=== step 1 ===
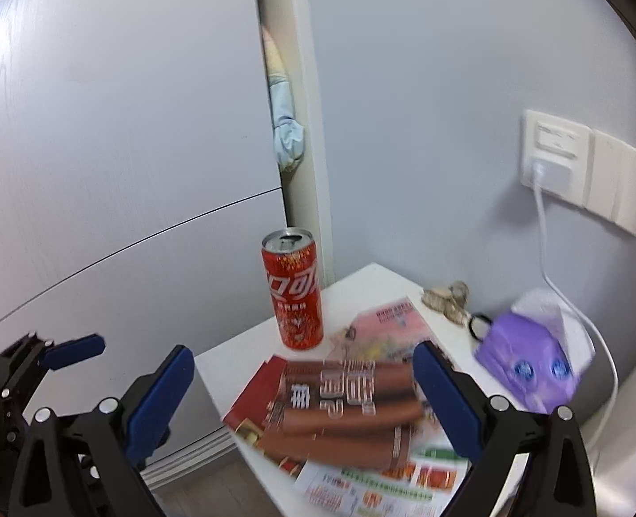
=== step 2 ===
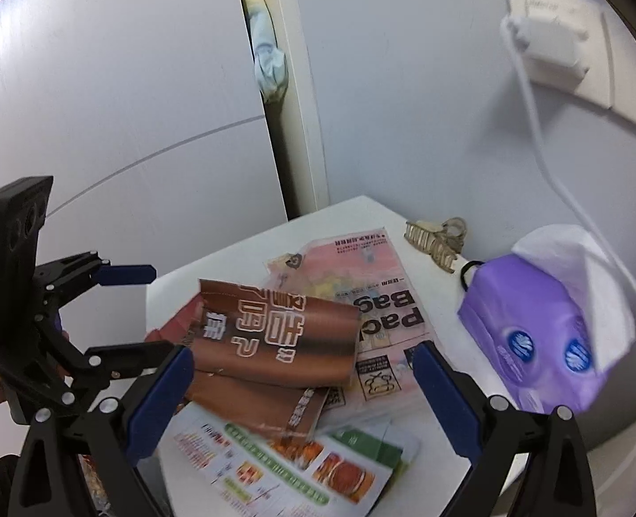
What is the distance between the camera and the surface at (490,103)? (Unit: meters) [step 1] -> The camera is 0.229 m from the surface at (490,103).
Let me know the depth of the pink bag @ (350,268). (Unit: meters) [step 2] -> Around 0.273 m.
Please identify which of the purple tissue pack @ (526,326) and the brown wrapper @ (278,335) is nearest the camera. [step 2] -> The purple tissue pack sits closer.
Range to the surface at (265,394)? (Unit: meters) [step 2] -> Depth: 0.174 m.
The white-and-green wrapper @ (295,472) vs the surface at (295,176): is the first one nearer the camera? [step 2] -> yes
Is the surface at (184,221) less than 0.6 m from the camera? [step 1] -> yes
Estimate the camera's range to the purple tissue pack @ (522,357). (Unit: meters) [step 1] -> Somewhere near 0.212 m.
